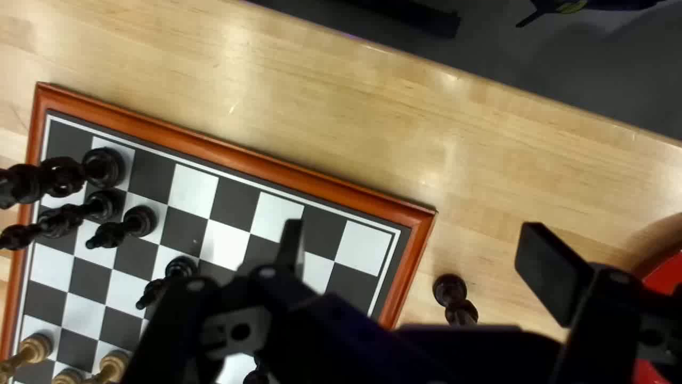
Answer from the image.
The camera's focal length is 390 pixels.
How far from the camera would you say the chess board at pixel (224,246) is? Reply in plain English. Estimated at 0.355 m.
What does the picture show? A black robot gripper is over a light wooden table holding a chess board with dark and light pieces, with one dark piece off the board.
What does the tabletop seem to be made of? The tabletop seems to be made of wood.
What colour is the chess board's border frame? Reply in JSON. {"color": "reddish-brown"}
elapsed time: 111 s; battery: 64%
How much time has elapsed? The elapsed time is 111 s.
